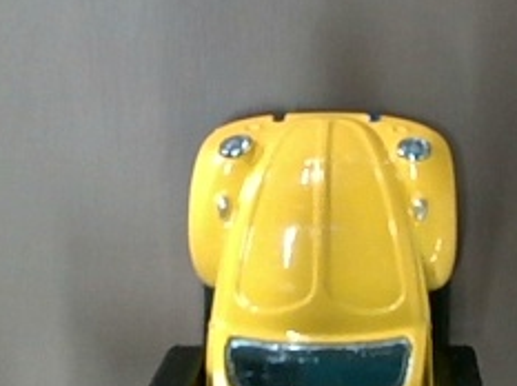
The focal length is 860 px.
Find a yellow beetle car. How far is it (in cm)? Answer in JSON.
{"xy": [318, 211], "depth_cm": 14.4}
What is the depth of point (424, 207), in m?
0.15
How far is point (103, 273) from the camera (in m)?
0.17
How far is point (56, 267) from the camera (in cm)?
16.8
